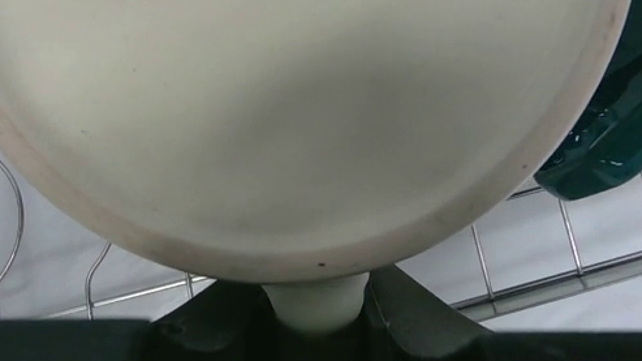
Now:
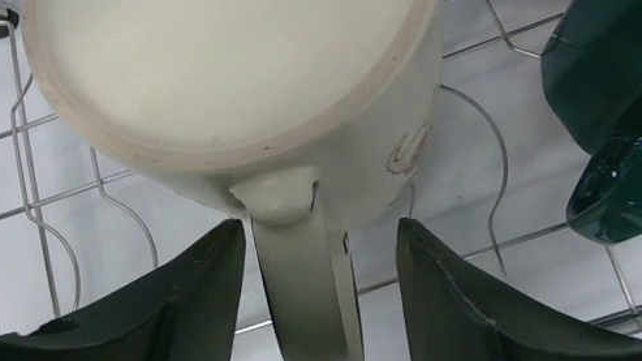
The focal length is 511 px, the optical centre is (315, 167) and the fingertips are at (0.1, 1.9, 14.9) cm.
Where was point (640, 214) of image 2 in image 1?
[608, 172]
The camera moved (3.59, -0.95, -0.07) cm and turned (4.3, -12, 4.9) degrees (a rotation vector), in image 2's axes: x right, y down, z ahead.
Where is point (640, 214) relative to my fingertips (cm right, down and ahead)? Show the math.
Same point in image 1: (608, 172)
Lens distortion: small
With the camera's turn undone = (608, 172) rotated by (-4.3, 12, -4.9) degrees = (774, 180)
Disparity in x = 774 - 640 = 134 px
Pixels from centre = 774 - 315 = 459 px
Depth = (focal length * move right - pixels from centre * move ahead) / disparity = (511 * 3.59 - 459 * (-0.07)) / 134 = (1834.49 - (-32.13)) / 134 = 1866.62 / 134 = 13.9 cm
Right of the camera ~ 9.0 cm
Down from the camera ~ 1.3 cm
From the fingertips = (right, down, depth) - fingertips = (9.0, 1.3, 13.9) - (0.1, 1.9, 14.9) = (8.9, -0.6, -1.0) cm
Between the fingers? no
